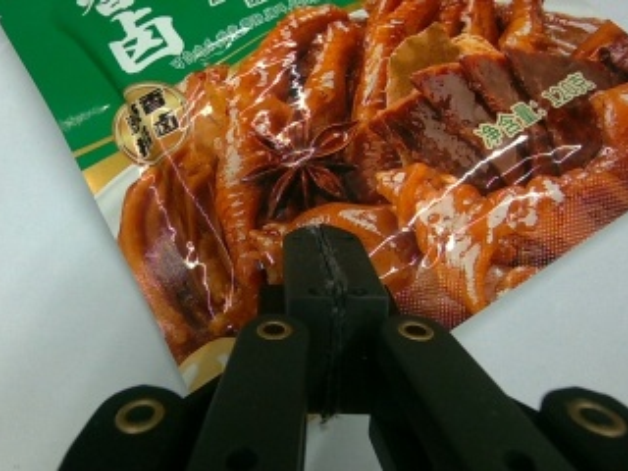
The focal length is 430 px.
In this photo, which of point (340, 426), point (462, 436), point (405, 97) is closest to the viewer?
point (462, 436)

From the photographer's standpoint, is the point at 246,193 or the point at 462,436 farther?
the point at 246,193

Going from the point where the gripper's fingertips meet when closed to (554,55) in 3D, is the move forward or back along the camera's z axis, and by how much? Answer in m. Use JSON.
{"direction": "forward", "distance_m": 0.022}

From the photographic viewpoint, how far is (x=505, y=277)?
0.12 m

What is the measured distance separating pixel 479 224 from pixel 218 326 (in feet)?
0.24

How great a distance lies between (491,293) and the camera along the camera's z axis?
114 millimetres

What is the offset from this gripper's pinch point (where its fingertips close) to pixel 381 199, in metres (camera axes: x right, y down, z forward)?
(0.018, -0.018, 0.005)

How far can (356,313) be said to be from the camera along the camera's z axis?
2.96 inches

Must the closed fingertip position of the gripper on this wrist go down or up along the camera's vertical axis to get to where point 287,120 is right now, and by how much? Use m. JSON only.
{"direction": "up", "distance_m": 0.041}

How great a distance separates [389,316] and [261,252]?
50 mm

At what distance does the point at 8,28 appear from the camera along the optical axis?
0.465 feet

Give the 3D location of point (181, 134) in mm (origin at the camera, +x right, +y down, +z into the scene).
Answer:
(-40, -30, 125)

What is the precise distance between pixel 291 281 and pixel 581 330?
0.08 meters

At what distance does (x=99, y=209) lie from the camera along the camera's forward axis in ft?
0.41

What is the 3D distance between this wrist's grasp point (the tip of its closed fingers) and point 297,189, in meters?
0.02

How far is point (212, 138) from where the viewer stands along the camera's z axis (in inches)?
4.88

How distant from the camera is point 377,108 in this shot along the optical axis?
0.12m

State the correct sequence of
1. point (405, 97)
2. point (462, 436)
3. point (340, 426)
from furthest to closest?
point (405, 97)
point (340, 426)
point (462, 436)

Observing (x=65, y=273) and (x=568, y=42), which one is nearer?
(x=65, y=273)

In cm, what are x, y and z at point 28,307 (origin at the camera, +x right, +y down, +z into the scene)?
(-8.1, 2.0, 11.3)

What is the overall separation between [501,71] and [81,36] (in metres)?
0.13

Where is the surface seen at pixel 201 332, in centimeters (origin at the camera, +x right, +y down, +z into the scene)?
(-3.0, 2.6, 11.1)

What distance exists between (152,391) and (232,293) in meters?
0.06

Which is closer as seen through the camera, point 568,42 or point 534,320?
point 534,320

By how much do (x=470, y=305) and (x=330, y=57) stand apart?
0.269 ft

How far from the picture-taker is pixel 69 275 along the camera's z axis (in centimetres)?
11.7

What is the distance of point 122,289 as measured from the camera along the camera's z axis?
0.12 meters
